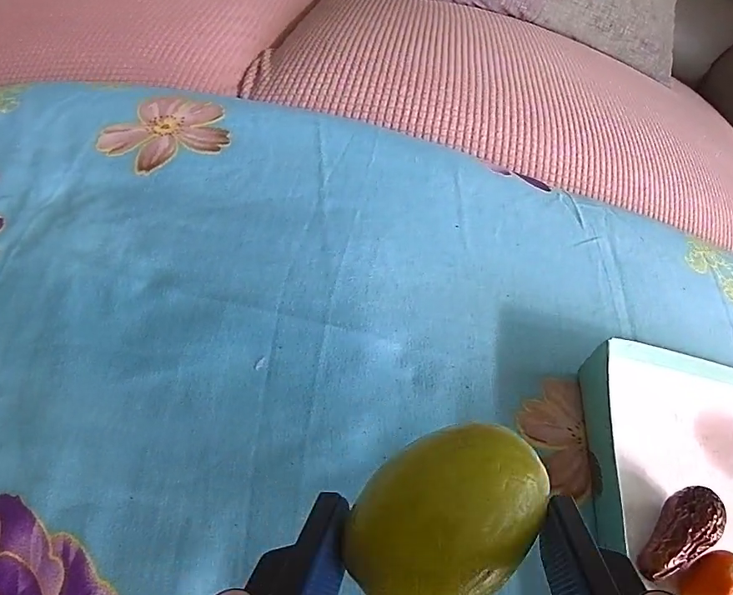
Depth estimate for the green fruit at x=447, y=522, please.
A: 289 mm B: 92 mm C: 163 mm
-> B
Can you tell how far the surface at x=642, y=519 is from the camera?
A: 99 mm B: 204 mm
-> B
What's the depth of the surface at x=359, y=404 in this frame?
A: 221 mm B: 108 mm C: 451 mm
-> A
